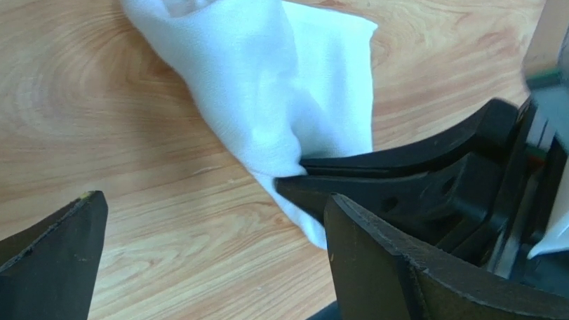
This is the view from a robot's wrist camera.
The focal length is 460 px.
Prompt: left or right for the white soft cloth napkin located at x=269, y=55
Response: Right.

Prompt: How far in front of the end effector tip, along its axis, is the white soft cloth napkin located at x=269, y=55 (centimetres)?
Response: 8.0 cm.

